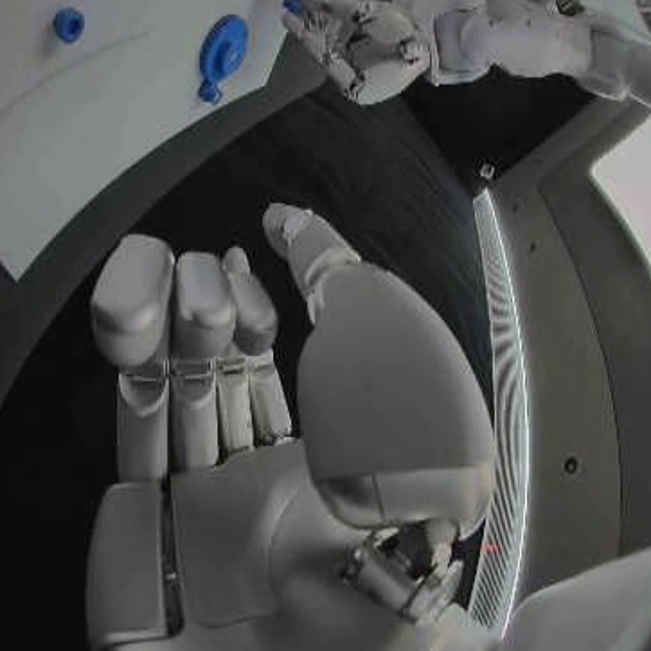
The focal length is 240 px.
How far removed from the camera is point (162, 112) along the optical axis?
157 millimetres

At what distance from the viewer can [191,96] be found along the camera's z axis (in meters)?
0.18

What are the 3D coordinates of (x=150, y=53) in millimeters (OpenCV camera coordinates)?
(-123, -160, 99)

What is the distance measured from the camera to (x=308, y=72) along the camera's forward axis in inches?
18.32

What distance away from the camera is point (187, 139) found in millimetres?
251

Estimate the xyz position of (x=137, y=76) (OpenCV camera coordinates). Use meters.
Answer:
(-0.135, -0.148, 0.104)

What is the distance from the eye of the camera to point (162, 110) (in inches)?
6.12

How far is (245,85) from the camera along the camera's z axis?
10.32 inches

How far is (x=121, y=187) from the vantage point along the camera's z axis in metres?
0.18

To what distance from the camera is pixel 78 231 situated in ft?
0.50

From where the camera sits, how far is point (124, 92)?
10.3cm
